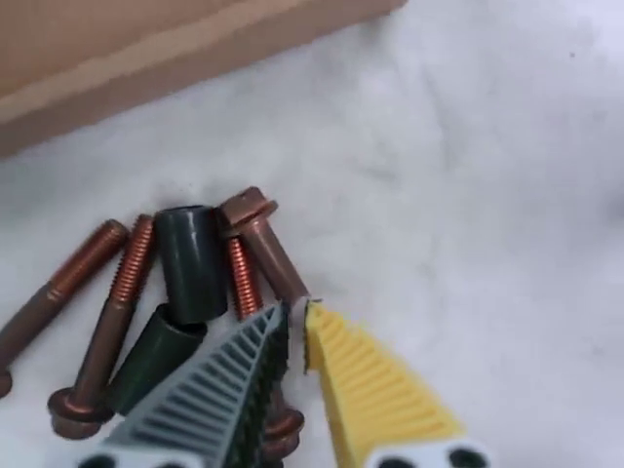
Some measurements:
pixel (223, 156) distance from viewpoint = 0.15m
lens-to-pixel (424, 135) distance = 0.15m
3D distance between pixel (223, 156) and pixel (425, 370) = 0.11m
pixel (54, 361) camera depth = 0.15m
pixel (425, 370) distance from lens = 0.16m
